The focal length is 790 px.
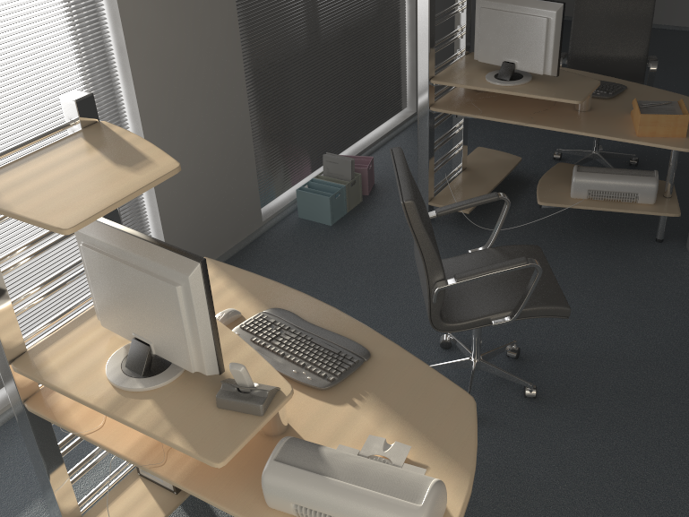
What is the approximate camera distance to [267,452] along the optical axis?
88.0 inches

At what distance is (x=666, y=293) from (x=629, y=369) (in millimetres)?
683

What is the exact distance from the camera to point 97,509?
285 centimetres

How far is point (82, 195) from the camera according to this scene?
2013 mm

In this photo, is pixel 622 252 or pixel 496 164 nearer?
pixel 622 252

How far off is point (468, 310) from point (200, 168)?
1789 mm

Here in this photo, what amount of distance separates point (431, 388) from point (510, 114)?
7.51 feet

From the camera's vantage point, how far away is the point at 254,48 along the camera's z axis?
177 inches

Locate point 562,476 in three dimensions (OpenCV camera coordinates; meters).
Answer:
(0.83, 0.84, 3.06)

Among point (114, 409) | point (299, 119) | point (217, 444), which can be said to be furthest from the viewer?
point (299, 119)

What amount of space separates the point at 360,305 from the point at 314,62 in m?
1.75

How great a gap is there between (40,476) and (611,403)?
2286 mm

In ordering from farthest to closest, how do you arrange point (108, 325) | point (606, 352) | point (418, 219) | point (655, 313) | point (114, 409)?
point (655, 313) > point (606, 352) > point (418, 219) > point (108, 325) > point (114, 409)

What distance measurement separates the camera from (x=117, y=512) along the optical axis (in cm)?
284

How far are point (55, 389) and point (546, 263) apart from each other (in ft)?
6.68

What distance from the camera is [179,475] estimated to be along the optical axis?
2.18 metres

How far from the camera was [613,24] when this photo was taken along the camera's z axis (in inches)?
200

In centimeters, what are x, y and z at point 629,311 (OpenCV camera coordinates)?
(141, 26, 395)

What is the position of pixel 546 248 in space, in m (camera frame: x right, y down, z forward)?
(1.14, -0.06, 4.50)

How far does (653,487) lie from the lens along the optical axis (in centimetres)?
299

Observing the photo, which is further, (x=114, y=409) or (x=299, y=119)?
(x=299, y=119)

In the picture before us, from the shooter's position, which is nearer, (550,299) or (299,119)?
(550,299)

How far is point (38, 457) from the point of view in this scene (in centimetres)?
261
